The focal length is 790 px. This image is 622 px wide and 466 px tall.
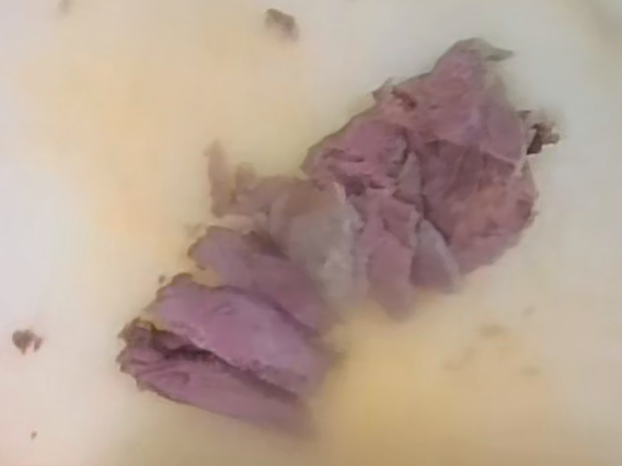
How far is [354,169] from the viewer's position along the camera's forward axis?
0.214m

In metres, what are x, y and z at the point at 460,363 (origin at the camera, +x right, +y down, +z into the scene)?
(0.043, 0.038, 0.226)

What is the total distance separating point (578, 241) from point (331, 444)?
0.091 metres

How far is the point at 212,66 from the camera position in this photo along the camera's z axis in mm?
223

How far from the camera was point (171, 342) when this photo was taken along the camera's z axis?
0.225 m

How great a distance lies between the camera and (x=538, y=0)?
21.4 centimetres

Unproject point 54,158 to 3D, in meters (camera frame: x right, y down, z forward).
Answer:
(-0.076, -0.022, 0.232)

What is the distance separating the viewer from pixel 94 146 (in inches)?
9.09

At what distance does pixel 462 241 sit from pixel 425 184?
0.021 m

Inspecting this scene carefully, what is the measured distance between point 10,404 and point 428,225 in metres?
0.137

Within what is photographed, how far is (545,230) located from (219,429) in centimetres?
10.9

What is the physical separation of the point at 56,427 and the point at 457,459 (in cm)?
12.0

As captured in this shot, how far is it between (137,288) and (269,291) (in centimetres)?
4.0

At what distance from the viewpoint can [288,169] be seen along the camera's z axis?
0.224m

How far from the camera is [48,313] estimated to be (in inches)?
9.27

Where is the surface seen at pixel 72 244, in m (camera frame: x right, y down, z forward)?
(-0.071, 0.003, 0.233)

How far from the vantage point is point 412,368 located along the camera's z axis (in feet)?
0.740

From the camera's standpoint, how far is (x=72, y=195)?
23.3 cm
